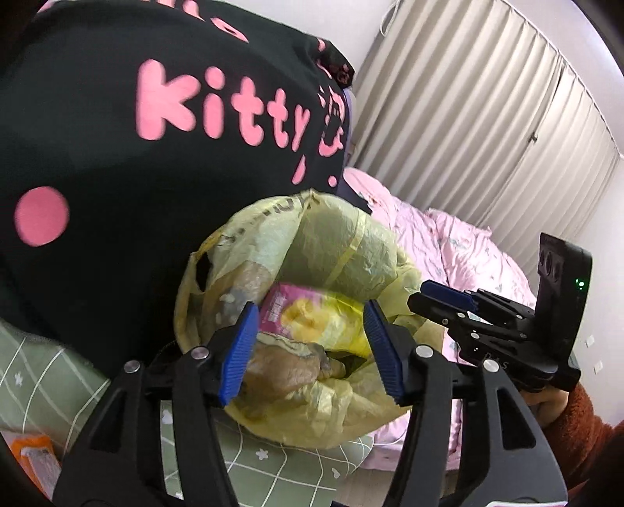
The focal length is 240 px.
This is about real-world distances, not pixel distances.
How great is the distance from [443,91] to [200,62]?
1900mm

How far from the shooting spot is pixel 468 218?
1796mm

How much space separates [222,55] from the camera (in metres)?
0.16

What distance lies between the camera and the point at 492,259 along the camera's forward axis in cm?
120.2

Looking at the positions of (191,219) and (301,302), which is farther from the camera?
(301,302)

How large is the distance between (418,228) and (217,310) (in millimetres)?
1407

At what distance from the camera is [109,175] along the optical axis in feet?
0.34

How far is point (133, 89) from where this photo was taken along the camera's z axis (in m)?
0.10

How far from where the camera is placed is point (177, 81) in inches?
5.02

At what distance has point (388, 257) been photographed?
9.69 inches

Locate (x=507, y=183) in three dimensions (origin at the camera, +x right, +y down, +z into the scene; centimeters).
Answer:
(168.8, -56.1, 146.8)

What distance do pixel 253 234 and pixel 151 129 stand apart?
0.11 metres

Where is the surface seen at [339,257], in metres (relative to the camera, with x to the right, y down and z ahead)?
(0.030, 0.008, 0.243)

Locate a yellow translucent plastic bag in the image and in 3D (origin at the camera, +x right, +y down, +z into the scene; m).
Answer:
(312, 249), at (0.003, 0.000, 0.248)

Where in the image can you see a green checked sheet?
[46, 374]

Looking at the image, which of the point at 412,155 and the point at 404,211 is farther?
the point at 412,155

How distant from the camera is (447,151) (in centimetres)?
156.5

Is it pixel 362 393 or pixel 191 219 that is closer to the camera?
pixel 362 393

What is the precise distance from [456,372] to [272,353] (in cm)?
11.0
